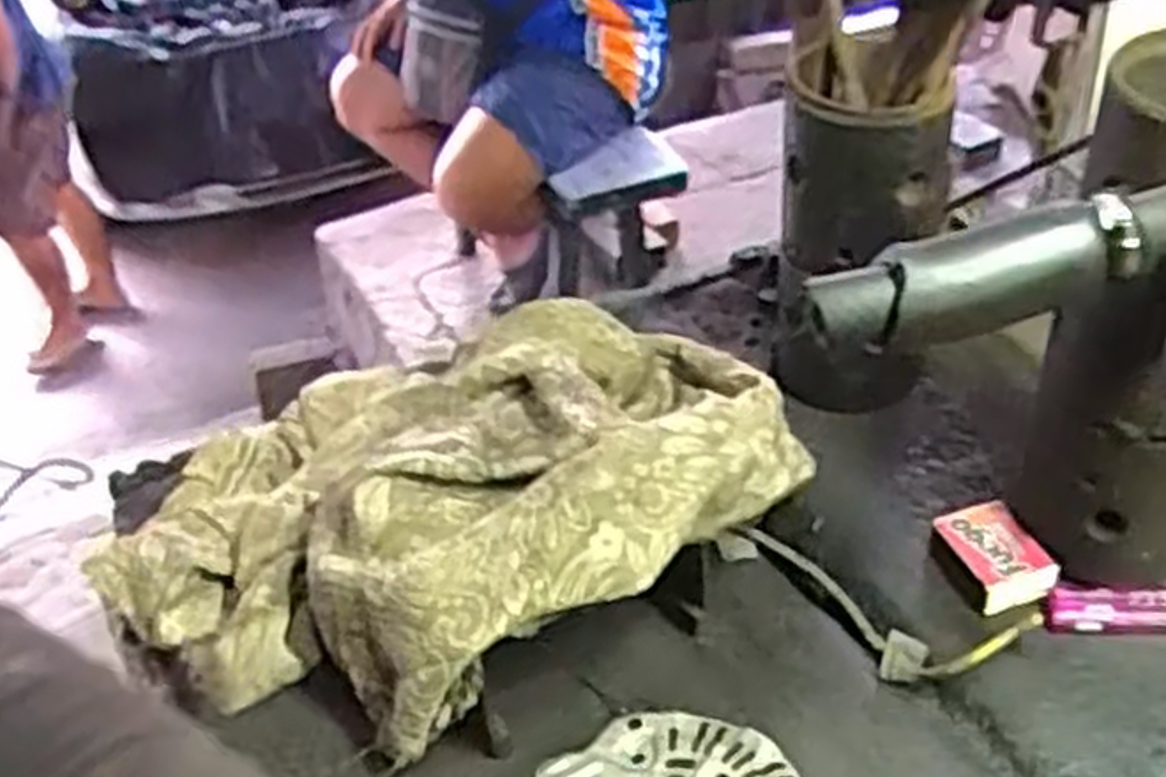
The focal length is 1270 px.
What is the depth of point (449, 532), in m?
0.527
